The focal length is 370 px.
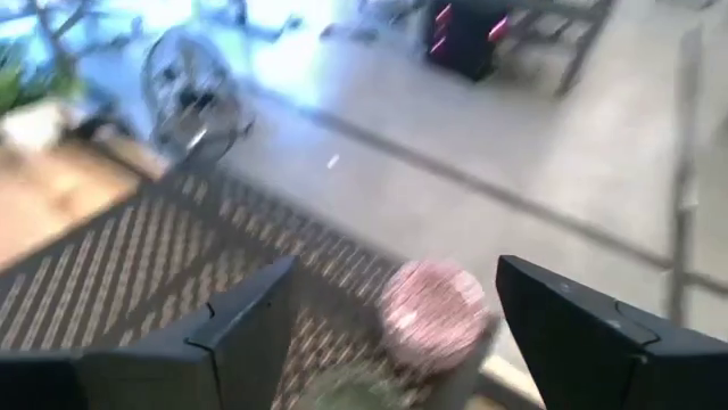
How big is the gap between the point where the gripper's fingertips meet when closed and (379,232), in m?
1.573

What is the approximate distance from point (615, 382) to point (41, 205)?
25.30 inches

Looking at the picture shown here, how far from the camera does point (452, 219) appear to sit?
1761mm

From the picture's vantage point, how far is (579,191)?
6.391ft

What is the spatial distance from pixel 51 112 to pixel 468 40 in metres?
2.585

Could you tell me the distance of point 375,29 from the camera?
338.7cm

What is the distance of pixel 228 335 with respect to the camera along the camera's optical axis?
62 millimetres

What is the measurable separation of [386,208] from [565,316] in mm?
1716

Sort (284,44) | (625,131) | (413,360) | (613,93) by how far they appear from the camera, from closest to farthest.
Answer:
(413,360)
(625,131)
(613,93)
(284,44)

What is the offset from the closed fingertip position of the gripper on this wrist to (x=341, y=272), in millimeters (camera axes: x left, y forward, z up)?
(32, 177, -32)

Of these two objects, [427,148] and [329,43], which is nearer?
[427,148]

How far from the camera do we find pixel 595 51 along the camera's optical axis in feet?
10.428

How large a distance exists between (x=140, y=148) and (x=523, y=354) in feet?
2.089

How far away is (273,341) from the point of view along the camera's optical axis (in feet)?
0.275

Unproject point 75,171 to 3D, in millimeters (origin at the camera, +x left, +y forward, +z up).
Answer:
(432, 538, 52)

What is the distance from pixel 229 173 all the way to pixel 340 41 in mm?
3110

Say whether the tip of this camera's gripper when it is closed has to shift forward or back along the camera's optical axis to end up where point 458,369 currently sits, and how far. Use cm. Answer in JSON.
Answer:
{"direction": "forward", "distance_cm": 12.2}

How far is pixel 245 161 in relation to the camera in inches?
78.31

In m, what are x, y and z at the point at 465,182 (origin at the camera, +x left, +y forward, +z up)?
(-0.508, 1.950, 0.125)

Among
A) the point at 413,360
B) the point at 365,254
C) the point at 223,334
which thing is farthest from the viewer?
the point at 365,254

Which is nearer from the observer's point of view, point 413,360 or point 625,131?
point 413,360

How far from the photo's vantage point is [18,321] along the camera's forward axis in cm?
24.1

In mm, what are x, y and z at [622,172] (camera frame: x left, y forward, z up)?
(-1440, 2085, 193)

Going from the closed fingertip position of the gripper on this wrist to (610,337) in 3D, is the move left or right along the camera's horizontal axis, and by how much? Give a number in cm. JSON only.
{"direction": "right", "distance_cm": 3.2}

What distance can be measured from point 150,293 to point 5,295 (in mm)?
91

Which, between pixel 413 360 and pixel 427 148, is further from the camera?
pixel 427 148

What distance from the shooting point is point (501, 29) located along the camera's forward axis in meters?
2.470
